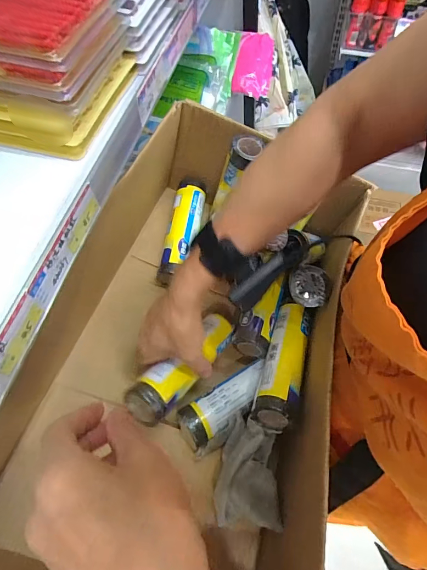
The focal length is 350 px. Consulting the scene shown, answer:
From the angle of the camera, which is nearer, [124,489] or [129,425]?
[124,489]

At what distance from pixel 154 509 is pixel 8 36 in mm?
328

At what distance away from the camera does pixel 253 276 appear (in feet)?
1.15

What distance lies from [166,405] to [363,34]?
40.91 inches

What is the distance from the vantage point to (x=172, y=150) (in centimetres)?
50.4

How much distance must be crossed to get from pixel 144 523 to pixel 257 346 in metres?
0.31

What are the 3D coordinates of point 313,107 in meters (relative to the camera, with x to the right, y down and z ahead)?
(0.080, -0.142, 0.261)

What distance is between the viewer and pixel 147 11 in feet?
1.14

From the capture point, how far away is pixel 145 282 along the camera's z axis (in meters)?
0.53

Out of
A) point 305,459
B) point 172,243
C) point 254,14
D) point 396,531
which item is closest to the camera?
point 396,531

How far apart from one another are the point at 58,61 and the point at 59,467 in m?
0.27

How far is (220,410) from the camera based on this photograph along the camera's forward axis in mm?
438

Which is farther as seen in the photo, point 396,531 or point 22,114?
point 396,531

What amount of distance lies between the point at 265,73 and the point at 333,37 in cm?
68.2

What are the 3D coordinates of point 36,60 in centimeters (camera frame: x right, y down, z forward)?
(-13.2, -17.1, 25.9)

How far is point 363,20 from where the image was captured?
0.83 meters

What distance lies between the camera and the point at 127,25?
326mm

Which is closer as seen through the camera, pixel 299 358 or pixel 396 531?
pixel 396 531

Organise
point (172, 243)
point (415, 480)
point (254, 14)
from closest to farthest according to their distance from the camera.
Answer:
point (415, 480), point (172, 243), point (254, 14)

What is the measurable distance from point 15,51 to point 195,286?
234 millimetres

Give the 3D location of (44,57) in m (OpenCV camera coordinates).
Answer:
(-0.126, -0.172, 0.258)

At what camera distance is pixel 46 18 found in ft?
0.85

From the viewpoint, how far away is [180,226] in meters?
0.52
